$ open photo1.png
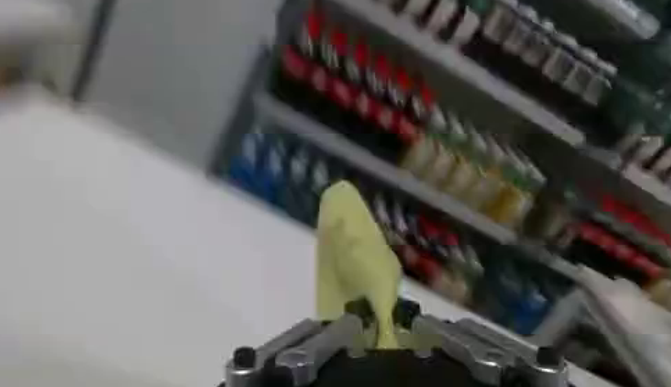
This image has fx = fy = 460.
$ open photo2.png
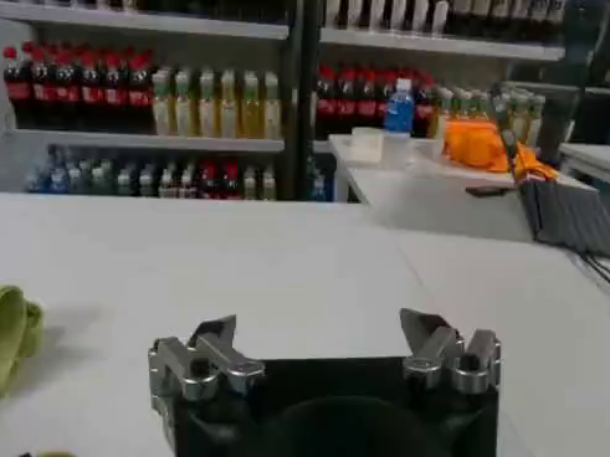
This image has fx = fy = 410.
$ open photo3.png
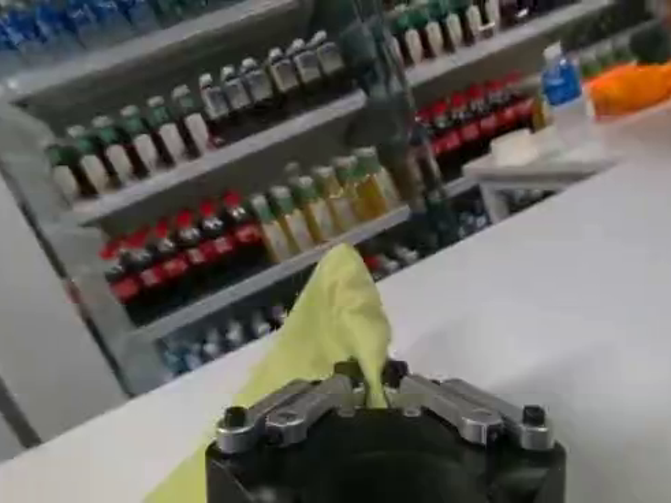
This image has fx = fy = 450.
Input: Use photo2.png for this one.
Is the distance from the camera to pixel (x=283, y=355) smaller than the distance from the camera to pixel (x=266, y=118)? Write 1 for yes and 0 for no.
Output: 1
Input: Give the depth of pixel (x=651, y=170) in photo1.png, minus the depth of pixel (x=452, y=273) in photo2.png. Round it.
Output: 0.8 metres.
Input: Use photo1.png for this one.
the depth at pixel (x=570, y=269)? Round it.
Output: Approximately 1.3 metres.
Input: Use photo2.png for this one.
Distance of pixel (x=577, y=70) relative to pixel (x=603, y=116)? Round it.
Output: Approximately 1.3 metres.
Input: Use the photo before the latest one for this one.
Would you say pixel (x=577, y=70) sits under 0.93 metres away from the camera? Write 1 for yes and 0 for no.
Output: 0
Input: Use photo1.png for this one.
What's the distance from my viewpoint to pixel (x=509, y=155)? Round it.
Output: Approximately 1.4 metres.
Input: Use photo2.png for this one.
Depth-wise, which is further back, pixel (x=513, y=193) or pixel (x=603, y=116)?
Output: Pixel (x=603, y=116).
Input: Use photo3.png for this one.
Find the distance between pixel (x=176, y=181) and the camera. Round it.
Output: Approximately 1.2 metres.
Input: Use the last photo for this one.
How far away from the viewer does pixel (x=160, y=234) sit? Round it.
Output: Approximately 1.3 metres.
